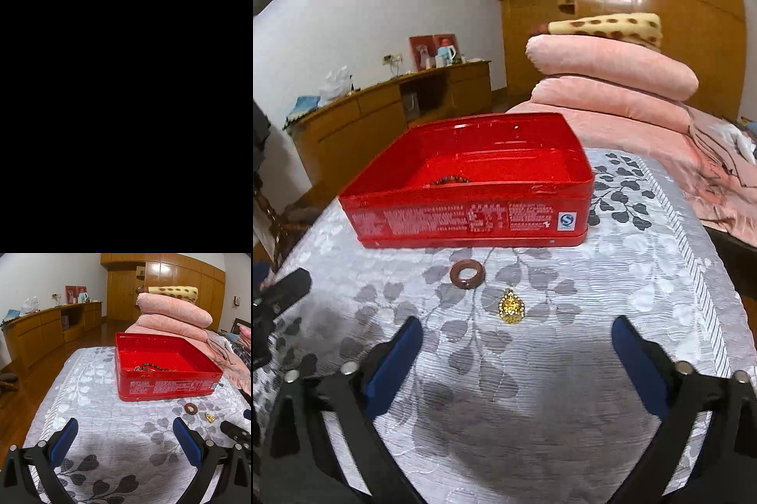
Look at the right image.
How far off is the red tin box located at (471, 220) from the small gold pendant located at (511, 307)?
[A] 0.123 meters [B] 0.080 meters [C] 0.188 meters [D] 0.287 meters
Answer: B
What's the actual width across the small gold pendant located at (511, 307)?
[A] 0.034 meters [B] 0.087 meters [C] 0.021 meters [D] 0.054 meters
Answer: C
